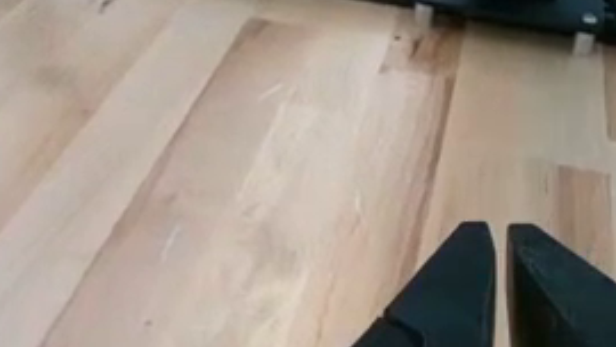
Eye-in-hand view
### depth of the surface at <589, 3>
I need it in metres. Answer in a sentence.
The z-distance from the camera to the surface at <589, 3> is 0.456 metres.

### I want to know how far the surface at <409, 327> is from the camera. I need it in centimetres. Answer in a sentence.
Along the camera's viewing axis, the surface at <409, 327> is 7.2 centimetres out.

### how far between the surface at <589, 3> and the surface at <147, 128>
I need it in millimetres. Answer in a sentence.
distance from the surface at <589, 3> to the surface at <147, 128> is roughly 284 millimetres

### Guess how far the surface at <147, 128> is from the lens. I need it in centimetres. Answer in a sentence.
Seen from the camera, the surface at <147, 128> lies at a depth of 40.6 centimetres.

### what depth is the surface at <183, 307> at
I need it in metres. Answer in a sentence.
The camera sees the surface at <183, 307> at a depth of 0.327 metres.

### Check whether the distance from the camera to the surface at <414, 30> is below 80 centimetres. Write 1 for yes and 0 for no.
1

